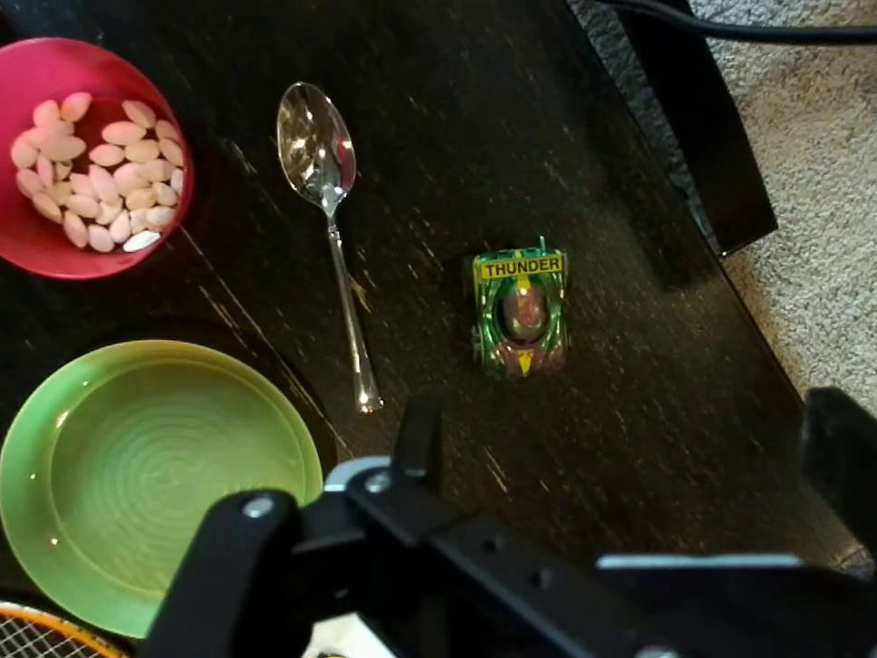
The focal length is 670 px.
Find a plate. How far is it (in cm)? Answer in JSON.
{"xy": [157, 457], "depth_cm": 41.3}
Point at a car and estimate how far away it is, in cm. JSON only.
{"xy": [521, 313], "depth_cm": 37.9}
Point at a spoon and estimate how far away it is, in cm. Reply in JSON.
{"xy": [345, 283], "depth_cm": 40.8}
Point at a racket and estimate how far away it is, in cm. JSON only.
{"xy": [2, 611], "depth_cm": 40.8}
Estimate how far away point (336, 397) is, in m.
0.42
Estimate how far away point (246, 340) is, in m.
0.41
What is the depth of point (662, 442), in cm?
44.5
